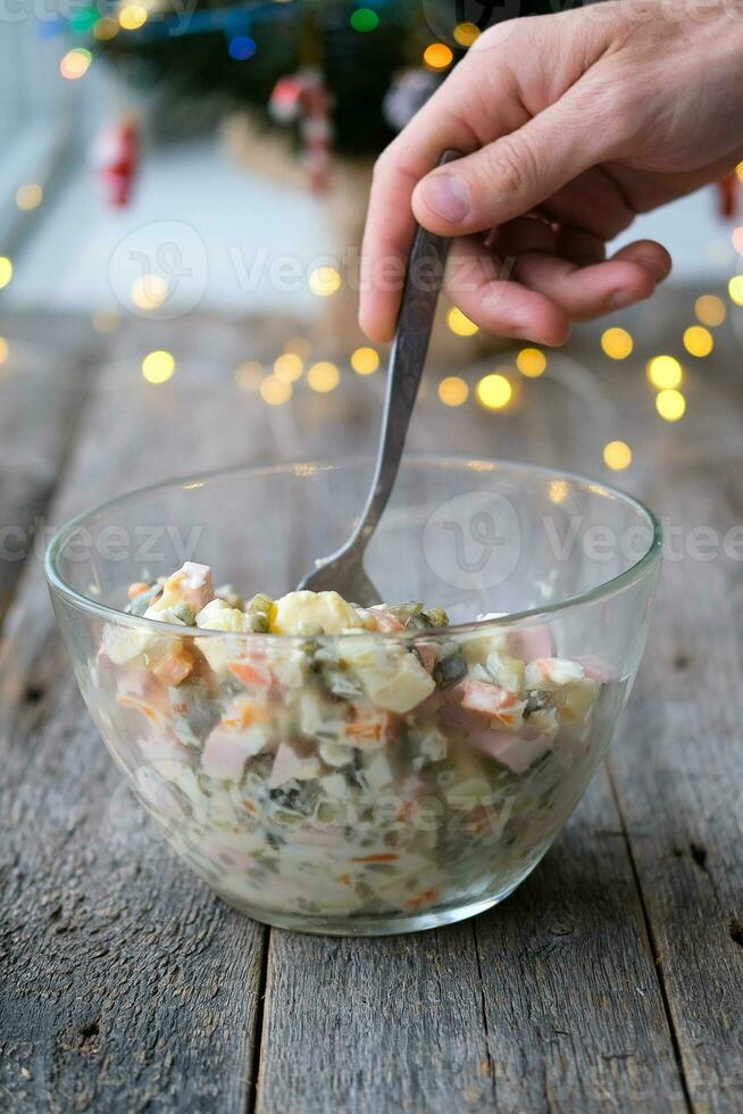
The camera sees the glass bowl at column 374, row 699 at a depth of 22.6 inches.
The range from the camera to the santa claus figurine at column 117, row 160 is 53.0 inches.
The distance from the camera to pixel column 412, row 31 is 50.0 inches.
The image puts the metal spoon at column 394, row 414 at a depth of 27.4 inches.
